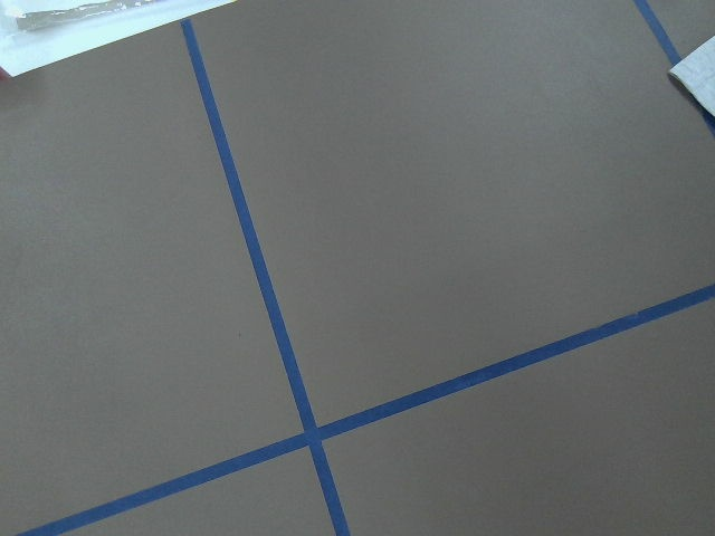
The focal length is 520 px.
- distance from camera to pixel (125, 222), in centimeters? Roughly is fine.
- 45 centimeters
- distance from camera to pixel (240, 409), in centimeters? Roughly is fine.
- 41 centimeters
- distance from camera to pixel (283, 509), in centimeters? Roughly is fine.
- 39 centimeters
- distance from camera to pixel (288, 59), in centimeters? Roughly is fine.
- 48 centimeters
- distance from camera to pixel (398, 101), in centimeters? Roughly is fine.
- 46 centimeters
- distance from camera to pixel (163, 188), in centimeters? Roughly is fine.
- 46 centimeters
